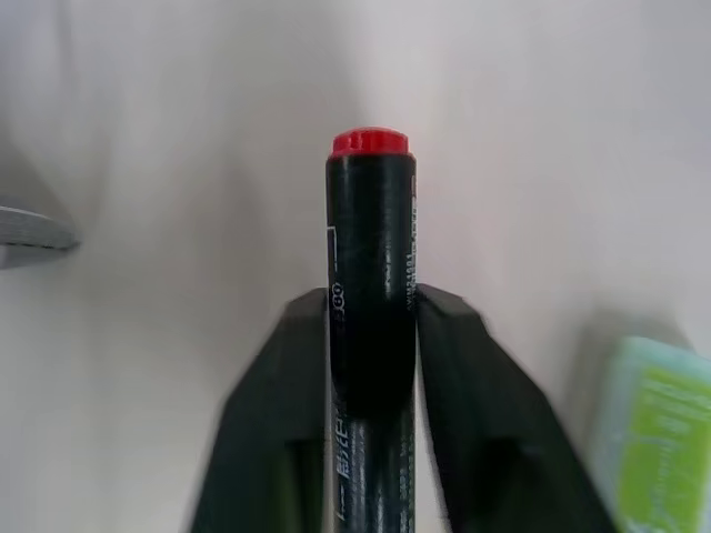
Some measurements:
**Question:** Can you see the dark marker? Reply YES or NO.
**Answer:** YES

